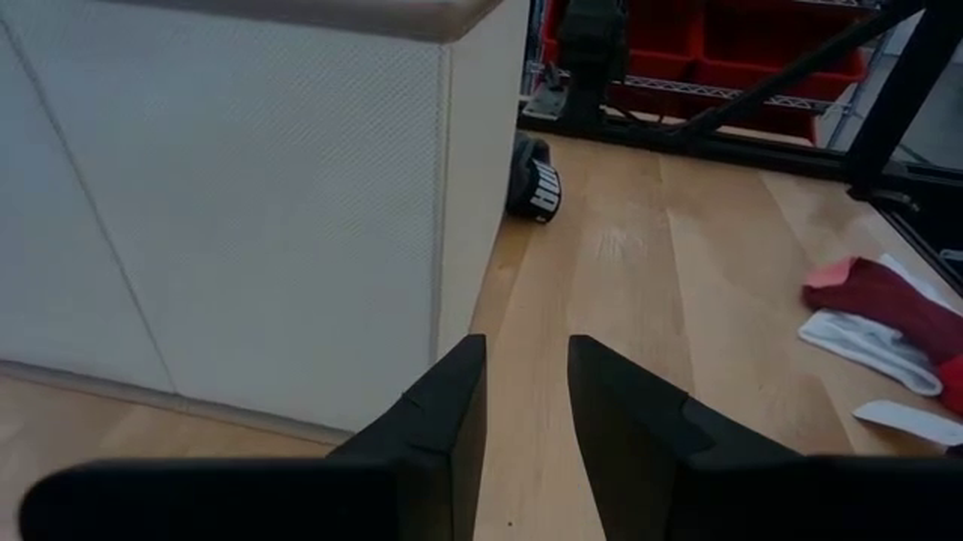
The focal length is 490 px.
To get the cloth near (867,343) out of the picture by the longest sideways route, do I slide it right or left?
Answer:
left
If the gripper pushed the tag near (880,412) sideways away from itself, which way would the tag near (880,412) slide, left or right, from the camera's view?
Answer:
right
